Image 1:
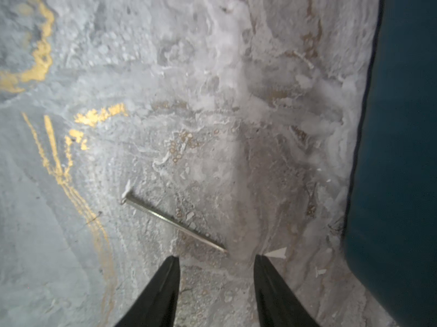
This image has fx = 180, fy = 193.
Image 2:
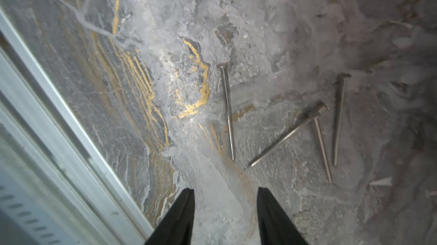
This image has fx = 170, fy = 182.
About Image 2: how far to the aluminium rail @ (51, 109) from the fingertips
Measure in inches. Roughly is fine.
6
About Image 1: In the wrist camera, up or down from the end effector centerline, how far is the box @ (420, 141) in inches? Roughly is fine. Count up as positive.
2
